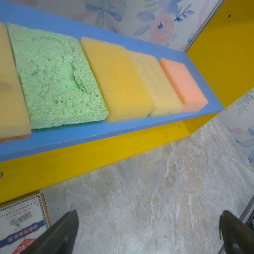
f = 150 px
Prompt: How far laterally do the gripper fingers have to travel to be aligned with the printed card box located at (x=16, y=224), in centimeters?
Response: About 16.6 centimeters left.

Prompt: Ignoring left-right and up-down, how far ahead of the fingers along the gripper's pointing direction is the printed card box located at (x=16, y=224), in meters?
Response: 0.060 meters or so.

